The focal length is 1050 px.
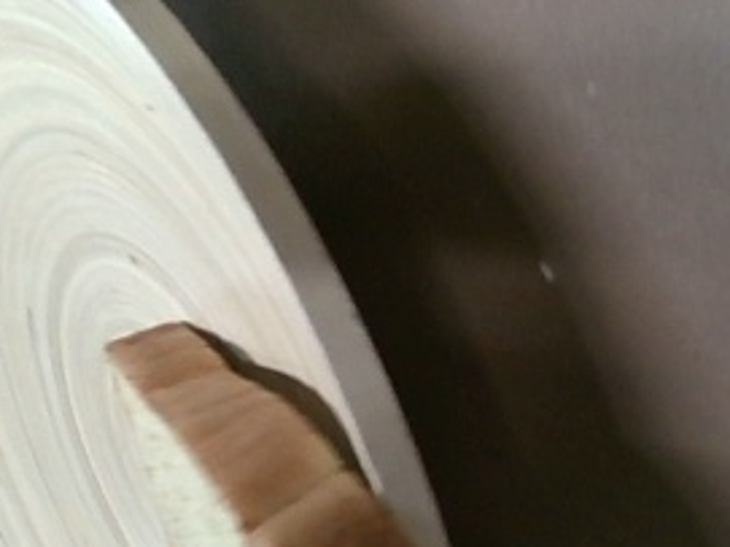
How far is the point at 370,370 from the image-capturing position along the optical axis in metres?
0.149

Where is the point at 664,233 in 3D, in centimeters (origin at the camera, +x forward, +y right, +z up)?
(14.9, 4.4, 0.6)

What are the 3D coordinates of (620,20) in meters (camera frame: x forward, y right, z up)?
(0.145, 0.036, 0.035)

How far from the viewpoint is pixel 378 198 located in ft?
0.652

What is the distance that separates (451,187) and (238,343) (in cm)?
5.3

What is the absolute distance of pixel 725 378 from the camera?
14.7 centimetres

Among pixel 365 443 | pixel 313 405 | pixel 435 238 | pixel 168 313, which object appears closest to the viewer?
pixel 365 443

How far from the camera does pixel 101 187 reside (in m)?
0.240

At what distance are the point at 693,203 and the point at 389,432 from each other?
54 millimetres

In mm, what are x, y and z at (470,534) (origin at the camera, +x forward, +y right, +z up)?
(206, 21, -53)

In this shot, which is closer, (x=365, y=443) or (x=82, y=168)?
(x=365, y=443)

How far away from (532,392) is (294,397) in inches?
1.61

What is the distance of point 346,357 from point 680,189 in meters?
0.053

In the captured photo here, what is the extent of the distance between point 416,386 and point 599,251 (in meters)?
0.058

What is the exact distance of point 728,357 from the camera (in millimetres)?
146

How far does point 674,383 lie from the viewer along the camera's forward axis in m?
0.155

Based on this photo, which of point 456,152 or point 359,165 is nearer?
point 456,152

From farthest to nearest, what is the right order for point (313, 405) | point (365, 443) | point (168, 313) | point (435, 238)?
point (168, 313) > point (435, 238) > point (313, 405) > point (365, 443)

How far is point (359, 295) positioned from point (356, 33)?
51 mm

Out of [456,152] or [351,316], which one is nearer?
[351,316]

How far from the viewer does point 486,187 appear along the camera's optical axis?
0.576 ft

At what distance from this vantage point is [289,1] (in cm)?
20.4

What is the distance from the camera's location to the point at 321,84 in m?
0.203
